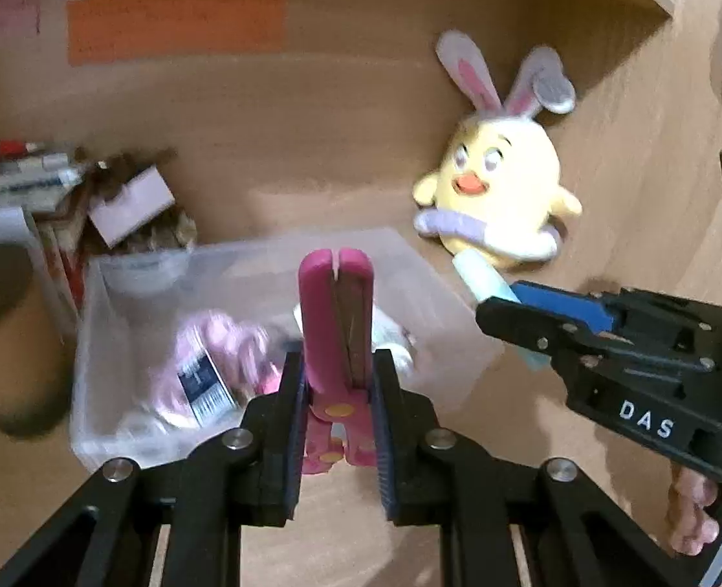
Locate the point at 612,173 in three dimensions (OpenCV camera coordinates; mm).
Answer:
(290, -130, 373)

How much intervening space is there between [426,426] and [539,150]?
15.43 inches

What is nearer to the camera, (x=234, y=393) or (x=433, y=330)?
(x=234, y=393)

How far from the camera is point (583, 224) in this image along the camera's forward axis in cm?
42.8

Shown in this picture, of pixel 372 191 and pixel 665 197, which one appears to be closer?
pixel 665 197

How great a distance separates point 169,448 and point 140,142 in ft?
0.96

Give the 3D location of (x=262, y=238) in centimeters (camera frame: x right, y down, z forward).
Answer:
(-11.5, -6.3, 45.0)

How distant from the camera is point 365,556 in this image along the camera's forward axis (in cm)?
20.0

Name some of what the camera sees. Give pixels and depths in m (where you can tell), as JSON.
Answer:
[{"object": "clear plastic bin", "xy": [109, 363]}, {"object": "small box", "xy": [134, 201], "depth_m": 0.285}, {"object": "bottle", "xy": [484, 276], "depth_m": 0.196}]

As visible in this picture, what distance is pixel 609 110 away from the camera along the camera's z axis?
1.154 ft

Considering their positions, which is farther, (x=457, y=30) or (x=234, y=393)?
(x=457, y=30)

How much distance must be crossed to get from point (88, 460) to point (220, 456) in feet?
0.46

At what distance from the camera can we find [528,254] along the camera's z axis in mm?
387

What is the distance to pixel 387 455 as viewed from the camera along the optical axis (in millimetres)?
78

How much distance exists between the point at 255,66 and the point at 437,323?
0.29 meters

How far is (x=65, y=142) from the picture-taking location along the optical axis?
278 millimetres

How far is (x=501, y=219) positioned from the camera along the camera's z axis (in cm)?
39.5

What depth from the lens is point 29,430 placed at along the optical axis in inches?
7.71
